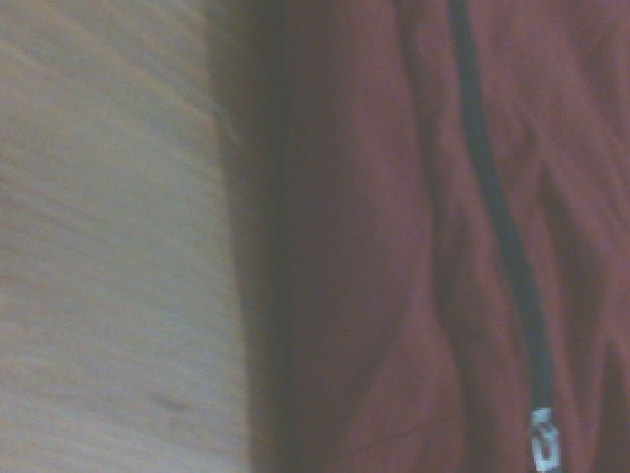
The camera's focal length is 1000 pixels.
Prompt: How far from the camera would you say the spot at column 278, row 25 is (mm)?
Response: 190 mm

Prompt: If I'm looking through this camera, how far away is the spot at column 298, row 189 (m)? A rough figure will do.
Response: 0.18 m

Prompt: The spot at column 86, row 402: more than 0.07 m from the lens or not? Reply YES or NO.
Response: YES

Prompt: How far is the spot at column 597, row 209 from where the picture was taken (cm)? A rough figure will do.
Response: 23 cm

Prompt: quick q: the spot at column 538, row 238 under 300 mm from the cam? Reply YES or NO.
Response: YES

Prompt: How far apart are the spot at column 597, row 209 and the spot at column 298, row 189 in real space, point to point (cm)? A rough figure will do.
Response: 8 cm

